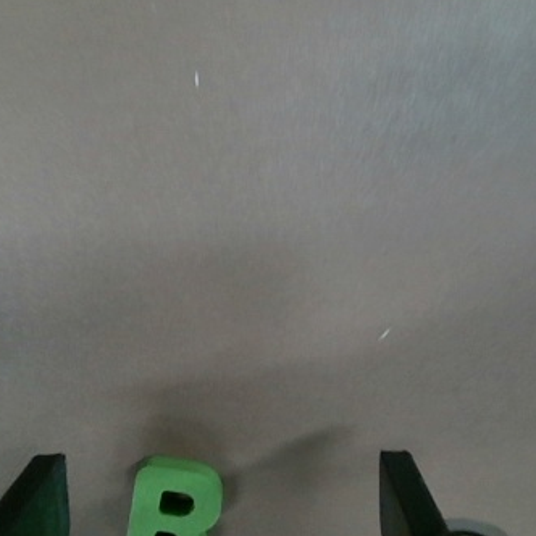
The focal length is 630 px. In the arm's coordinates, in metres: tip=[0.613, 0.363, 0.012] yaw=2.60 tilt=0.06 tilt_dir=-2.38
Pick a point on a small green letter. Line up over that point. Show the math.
Small green letter: pixel (180, 494)
Spot straight below the gripper: (224, 450)
Offset right in the picture ≈ -0.013 m
Offset up in the picture ≈ -0.011 m
Picture right, in the arm's axes = (cos(yaw), sin(yaw)) = (cos(2.60), sin(2.60)) = (-0.857, 0.516)
Picture up, in the arm's axes = (-sin(yaw), cos(yaw)) = (-0.516, -0.857)
Move = offset right * picture right + offset up * picture up = -0.013 * (-0.857, 0.516) + (-0.011) * (-0.516, -0.857) = (0.017, 0.003) m
New position = tip + move = (0.613, 0.363) + (0.017, 0.003) = (0.630, 0.366) m
Distance to move = sqrt(0.017^2 + 0.003^2) = 0.017 m
Lined up before moving (within 0.02 m)? 0.017 < 0.02, so yes
